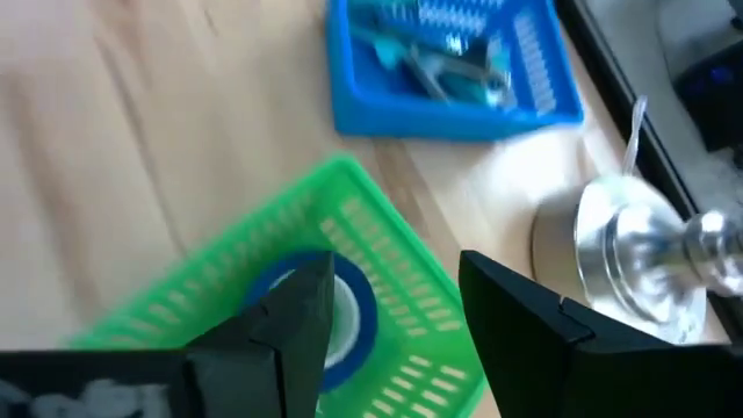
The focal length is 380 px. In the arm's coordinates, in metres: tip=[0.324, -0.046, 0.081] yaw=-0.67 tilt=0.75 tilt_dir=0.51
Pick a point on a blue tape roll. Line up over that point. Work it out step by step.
Blue tape roll: at (350, 314)
Where the gripper would land: (343, 294)
Error right in the picture ≈ 0.003 m
Error up in the picture ≈ -0.009 m
Picture right, in the arm's axes = (cos(yaw), sin(yaw)) = (cos(-0.67), sin(-0.67)) = (0.784, -0.621)
Picture up, in the arm's axes = (-sin(yaw), cos(yaw)) = (0.621, 0.784)
Move = error right × picture right + error up × picture up = 0.003 × (0.784, -0.621) + (-0.009) × (0.621, 0.784) = (-0.003, -0.009) m
New position = tip + move = (0.324, -0.046) + (-0.003, -0.009) = (0.321, -0.055) m
Length of the move = √((-0.003)² + (-0.009)²) = 0.009 m
Already lined up (within 0.02 m)? 0.009 < 0.02, so yes
